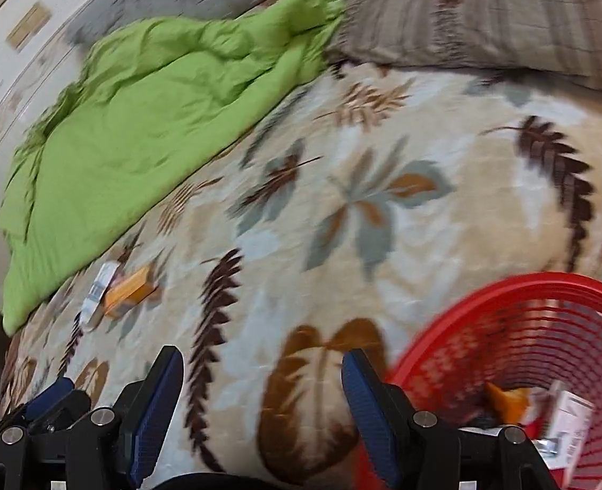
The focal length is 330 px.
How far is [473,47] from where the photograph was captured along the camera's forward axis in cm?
30.7

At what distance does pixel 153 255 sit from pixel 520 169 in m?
0.51

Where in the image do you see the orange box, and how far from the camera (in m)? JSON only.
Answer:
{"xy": [130, 294], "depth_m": 0.416}

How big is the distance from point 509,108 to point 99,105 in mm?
953

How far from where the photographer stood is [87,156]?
67.7 cm

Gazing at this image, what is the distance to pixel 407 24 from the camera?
1.318 ft

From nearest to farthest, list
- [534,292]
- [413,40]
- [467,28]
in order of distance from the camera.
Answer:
1. [534,292]
2. [467,28]
3. [413,40]

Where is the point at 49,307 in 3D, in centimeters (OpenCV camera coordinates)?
(-63.9, 15.2, 64.3)

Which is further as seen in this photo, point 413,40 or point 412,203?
point 413,40

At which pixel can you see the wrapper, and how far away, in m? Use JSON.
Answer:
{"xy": [102, 288], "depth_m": 0.466}

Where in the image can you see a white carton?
(569,422)

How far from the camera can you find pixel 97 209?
0.66 m

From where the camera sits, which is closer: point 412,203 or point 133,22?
point 412,203

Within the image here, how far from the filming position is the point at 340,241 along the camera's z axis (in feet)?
0.94

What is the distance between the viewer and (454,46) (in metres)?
0.34

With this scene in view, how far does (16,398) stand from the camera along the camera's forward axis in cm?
47.9

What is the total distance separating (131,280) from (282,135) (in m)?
0.33

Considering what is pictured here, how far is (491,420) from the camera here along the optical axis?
0.23 metres

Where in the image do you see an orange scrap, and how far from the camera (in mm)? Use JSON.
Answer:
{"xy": [505, 398], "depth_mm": 229}

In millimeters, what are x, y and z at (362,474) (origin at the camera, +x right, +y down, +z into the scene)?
(39, 129, 151)

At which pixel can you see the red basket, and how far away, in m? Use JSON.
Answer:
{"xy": [532, 281], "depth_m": 0.168}

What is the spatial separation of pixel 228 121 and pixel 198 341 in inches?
18.52
